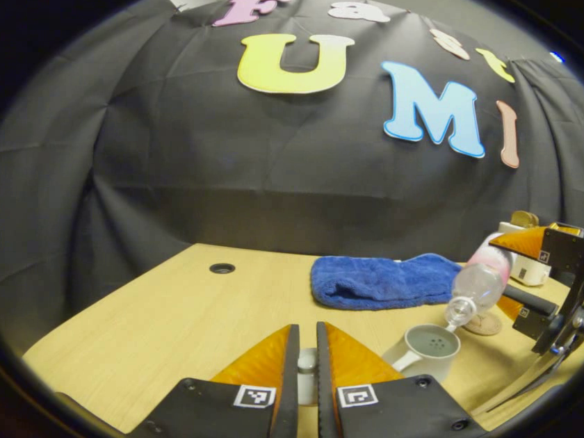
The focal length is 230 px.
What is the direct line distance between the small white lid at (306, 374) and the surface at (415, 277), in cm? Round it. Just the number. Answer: 41
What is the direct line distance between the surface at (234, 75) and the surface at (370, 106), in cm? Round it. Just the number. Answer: 40
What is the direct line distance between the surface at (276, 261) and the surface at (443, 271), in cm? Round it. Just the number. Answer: 42
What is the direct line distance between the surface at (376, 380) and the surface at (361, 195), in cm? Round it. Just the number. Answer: 55
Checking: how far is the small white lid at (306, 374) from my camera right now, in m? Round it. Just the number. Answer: 0.08
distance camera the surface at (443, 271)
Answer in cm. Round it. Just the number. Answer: 42
